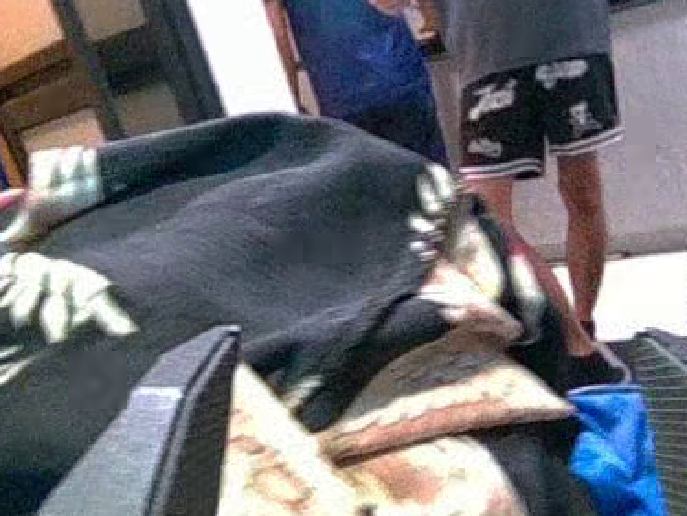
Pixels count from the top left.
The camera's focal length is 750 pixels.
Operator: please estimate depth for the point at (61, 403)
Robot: 192 mm.
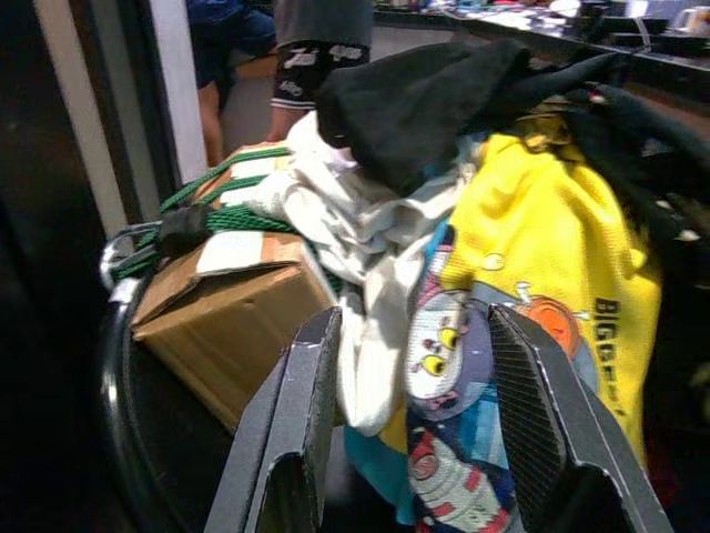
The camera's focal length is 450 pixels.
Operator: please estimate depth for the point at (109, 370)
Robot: 250 mm.
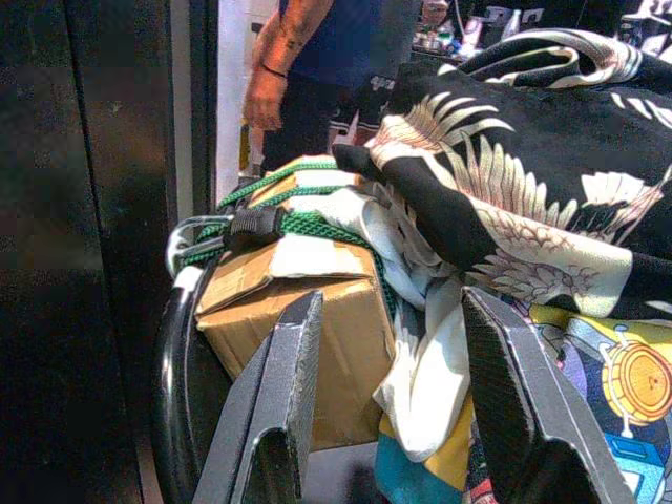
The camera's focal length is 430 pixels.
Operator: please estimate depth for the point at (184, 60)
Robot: 793 mm.
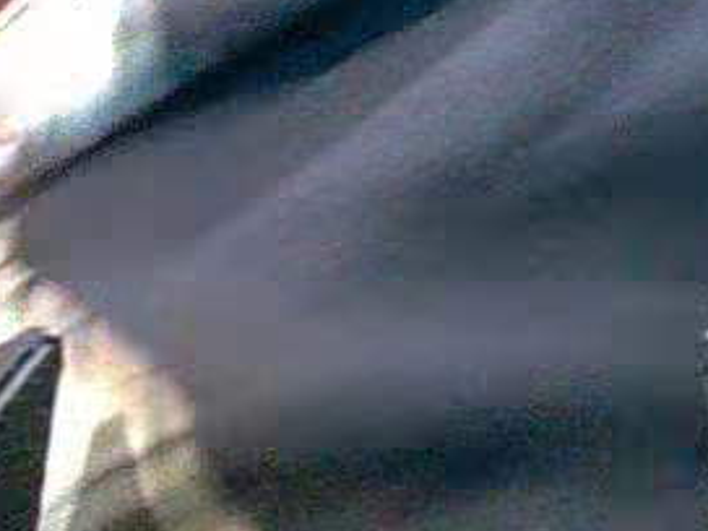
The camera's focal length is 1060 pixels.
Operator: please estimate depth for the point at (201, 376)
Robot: 117 mm.
